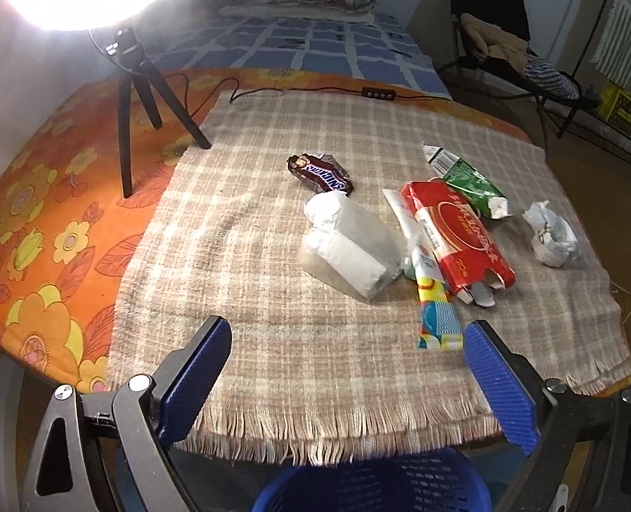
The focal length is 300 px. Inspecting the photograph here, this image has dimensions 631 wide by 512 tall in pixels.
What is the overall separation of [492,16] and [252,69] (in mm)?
1425

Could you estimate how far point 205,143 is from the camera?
37.5 cm

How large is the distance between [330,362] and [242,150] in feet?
0.942

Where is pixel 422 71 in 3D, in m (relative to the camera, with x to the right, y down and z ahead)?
(0.294, -0.523, 0.703)

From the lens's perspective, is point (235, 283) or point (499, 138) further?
point (499, 138)

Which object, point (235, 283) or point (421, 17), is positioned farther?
point (421, 17)

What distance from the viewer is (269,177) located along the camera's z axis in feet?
1.161

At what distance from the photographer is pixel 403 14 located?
128.5 centimetres

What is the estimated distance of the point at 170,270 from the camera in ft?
0.898

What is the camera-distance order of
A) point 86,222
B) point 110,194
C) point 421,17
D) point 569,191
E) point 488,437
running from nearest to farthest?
point 488,437, point 86,222, point 110,194, point 569,191, point 421,17

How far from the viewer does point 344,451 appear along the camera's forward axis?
0.204 meters

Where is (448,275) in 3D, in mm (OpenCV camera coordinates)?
(129, 20, 276)

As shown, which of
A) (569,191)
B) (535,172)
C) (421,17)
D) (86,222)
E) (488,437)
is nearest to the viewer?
(488,437)

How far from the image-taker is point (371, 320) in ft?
0.871

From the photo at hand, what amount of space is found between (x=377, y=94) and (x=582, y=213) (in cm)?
106.2

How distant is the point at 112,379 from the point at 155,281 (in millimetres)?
106

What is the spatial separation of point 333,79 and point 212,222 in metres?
0.431

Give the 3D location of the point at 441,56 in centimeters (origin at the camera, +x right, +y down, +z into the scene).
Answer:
(75.4, -123.8, 145.7)

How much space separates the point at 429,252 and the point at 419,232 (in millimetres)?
24

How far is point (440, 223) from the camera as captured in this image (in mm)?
297

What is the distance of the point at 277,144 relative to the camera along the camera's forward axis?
392mm

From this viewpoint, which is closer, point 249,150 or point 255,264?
point 255,264

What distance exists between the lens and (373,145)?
0.412 metres
